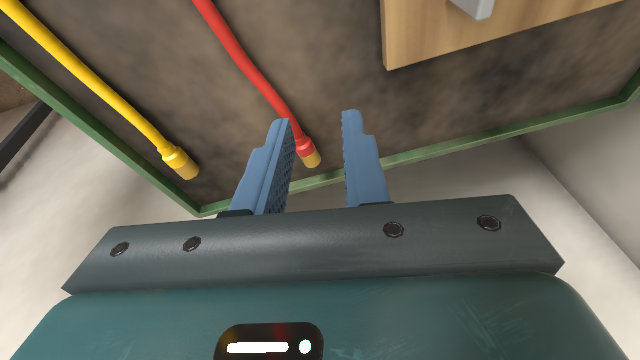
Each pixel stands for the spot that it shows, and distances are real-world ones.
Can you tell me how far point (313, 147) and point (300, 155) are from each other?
1.4 centimetres

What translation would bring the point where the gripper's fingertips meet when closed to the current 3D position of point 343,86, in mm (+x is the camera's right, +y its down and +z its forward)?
(20, -44, 51)

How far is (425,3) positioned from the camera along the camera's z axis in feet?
0.50

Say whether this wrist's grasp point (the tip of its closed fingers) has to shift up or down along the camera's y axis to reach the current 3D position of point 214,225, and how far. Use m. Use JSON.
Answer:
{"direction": "down", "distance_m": 0.042}

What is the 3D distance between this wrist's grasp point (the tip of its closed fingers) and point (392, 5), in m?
0.09

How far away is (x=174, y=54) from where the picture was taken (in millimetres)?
166

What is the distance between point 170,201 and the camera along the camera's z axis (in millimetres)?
558

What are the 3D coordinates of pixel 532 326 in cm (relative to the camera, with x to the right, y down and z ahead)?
(3.4, 2.3, 4.1)

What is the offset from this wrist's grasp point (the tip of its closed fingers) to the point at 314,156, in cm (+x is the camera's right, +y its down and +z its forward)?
(-0.4, 0.8, 8.6)

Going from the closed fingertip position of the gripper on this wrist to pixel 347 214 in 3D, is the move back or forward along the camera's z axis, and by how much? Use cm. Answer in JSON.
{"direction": "back", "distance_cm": 8.4}

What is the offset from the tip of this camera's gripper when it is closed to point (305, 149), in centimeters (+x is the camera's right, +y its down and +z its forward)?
(-1.1, 0.3, 7.5)

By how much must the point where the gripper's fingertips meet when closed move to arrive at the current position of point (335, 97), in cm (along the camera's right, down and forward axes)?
(1.4, -3.7, 5.8)

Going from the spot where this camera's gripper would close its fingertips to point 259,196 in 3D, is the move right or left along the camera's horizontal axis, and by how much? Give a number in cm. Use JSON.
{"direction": "left", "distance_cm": 2.1}

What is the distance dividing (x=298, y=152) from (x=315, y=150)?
0.02 metres

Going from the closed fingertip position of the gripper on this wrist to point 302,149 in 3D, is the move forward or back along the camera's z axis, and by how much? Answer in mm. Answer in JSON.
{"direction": "forward", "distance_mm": 75}

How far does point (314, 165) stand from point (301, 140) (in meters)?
0.03

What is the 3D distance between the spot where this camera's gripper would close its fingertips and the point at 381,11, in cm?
8.5

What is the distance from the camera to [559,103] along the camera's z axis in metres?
0.25

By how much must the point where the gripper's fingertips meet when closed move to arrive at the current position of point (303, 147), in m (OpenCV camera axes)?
(-0.013, 0.001, 0.074)

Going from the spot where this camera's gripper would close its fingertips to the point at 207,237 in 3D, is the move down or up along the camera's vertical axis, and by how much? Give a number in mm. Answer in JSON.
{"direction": "down", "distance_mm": 44}
